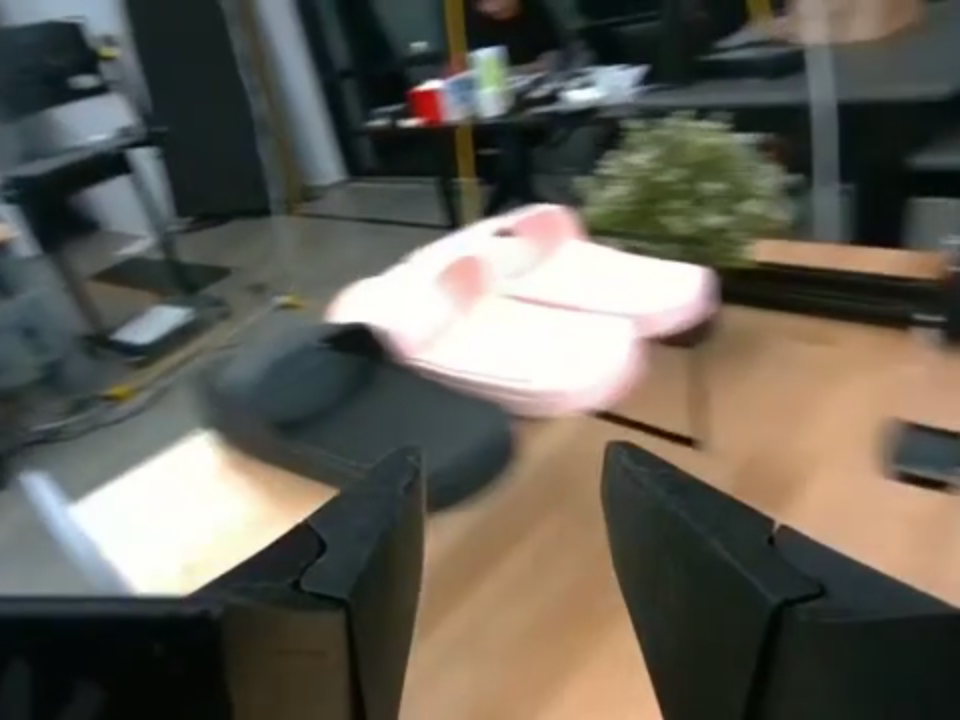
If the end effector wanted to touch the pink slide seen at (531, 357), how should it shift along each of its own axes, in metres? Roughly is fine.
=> 0.04 m to the right, 0.06 m down and 0.25 m forward
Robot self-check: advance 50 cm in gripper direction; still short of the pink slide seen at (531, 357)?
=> No
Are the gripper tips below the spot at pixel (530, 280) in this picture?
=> Yes
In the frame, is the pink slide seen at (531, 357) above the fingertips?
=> Yes
